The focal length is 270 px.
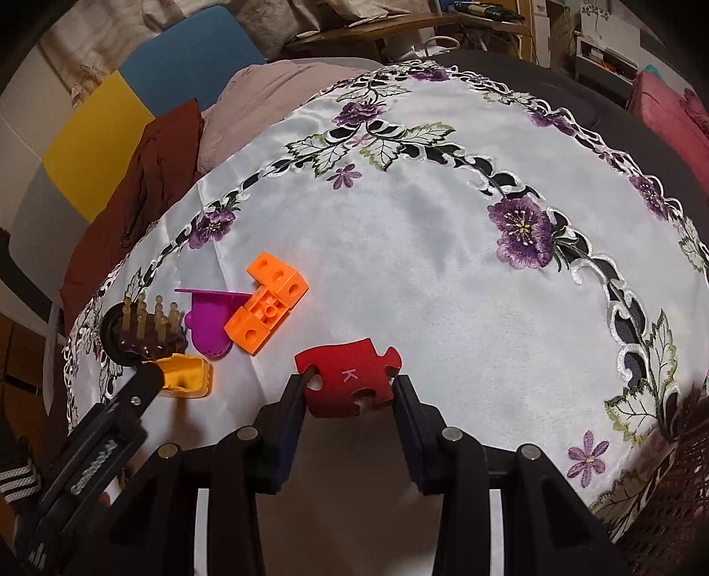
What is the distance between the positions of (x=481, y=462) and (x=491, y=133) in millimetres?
264

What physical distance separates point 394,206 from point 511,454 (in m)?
0.170

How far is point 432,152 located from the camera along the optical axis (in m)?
0.198

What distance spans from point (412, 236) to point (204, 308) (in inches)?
5.61

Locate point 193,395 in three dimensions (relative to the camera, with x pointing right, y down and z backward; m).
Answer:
(-0.108, 0.059, -0.161)

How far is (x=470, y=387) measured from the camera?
12.3 centimetres

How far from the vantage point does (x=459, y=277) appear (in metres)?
0.149

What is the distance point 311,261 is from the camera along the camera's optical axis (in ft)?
0.607

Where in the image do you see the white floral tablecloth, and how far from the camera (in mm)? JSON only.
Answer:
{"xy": [442, 248], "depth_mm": 160}

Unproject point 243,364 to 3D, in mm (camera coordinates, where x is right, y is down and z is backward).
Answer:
(-70, 37, -168)

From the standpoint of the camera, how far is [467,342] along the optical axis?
0.435 ft

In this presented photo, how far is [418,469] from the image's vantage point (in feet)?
0.227

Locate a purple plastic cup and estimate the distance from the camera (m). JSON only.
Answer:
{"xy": [208, 318], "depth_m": 0.159}

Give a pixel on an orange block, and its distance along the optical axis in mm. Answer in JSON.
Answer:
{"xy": [266, 306], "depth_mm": 158}

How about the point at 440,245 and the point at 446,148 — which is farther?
the point at 446,148

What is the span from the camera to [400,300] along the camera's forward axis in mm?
155

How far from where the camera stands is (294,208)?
21.4 cm

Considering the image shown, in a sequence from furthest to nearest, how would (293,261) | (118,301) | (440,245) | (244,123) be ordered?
(244,123), (118,301), (293,261), (440,245)

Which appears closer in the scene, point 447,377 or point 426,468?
point 426,468
